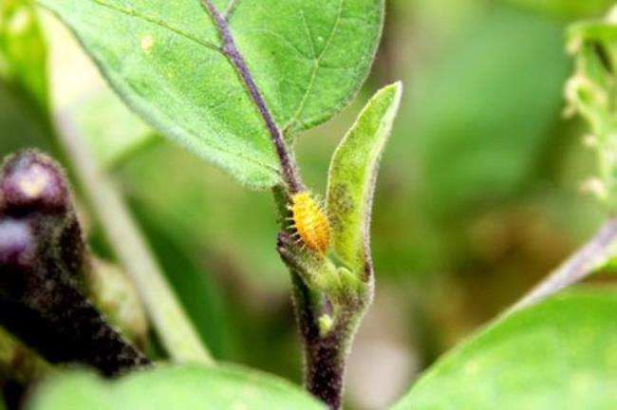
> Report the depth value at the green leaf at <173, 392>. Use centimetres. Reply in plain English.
Around 15.3 centimeters.
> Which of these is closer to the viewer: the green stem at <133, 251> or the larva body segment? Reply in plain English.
Looks like the larva body segment.
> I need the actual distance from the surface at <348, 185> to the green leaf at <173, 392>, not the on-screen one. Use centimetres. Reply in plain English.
Around 3.6 centimeters, point to point.
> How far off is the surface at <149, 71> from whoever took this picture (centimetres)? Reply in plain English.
Its depth is about 18.2 centimeters.
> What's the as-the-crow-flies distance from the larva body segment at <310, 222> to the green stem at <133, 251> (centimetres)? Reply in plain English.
About 6.7 centimeters apart.
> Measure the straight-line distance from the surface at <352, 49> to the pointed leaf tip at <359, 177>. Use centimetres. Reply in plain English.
Around 2.1 centimeters, point to point.
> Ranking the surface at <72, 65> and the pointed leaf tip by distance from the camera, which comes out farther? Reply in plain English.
That would be the surface at <72, 65>.
